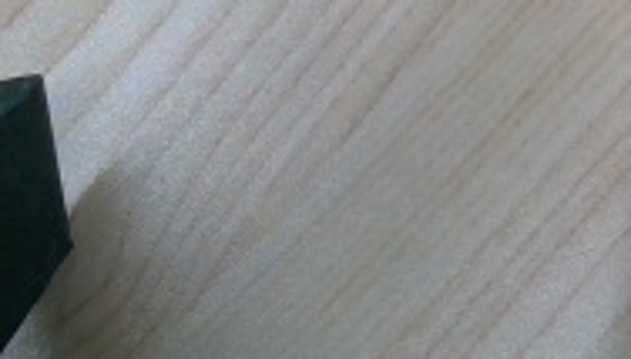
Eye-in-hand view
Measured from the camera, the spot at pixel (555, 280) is 0.093m away.
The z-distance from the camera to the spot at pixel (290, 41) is 0.106m.
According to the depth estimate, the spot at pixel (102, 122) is 0.102m from the camera.
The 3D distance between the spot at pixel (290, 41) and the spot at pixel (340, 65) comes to 0.008m.
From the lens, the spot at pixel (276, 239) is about 0.096m away.
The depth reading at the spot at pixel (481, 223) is 0.096m.
